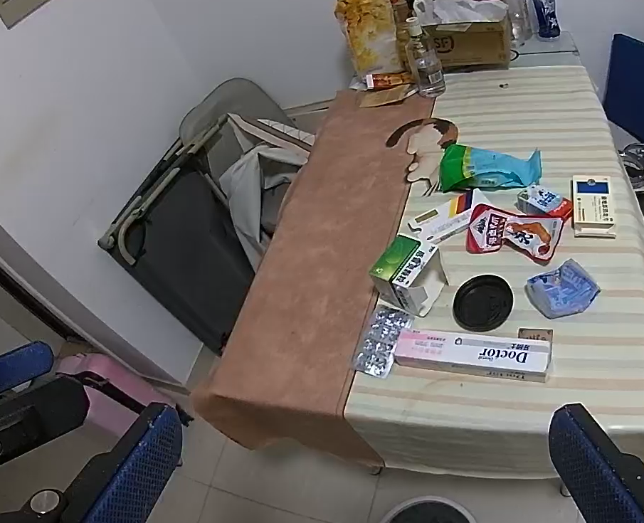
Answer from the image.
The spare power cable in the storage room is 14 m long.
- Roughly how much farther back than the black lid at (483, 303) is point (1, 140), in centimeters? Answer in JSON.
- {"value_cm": 34.3}
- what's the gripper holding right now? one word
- Nothing
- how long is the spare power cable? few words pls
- 14 m long
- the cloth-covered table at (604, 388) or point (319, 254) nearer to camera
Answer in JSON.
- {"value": "cloth-covered table at (604, 388)"}
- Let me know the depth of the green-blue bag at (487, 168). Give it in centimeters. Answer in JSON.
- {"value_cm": 72.3}
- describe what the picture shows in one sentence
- A cluttered table with small boxes, a blister pack, snack packets and a round black lid on it, with a folded chair leaning by the wall and blue-padded gripper parts at the lower edges.
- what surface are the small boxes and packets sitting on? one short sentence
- They're on a table covered with a cream striped cloth.
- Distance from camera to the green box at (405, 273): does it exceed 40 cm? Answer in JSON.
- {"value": true}
